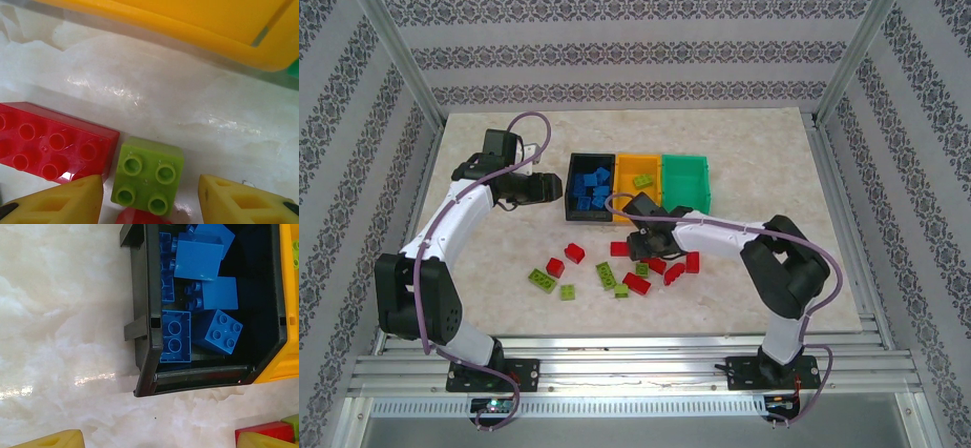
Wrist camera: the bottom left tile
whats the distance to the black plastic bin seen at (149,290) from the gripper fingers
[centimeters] That's about 10.7 centimeters.
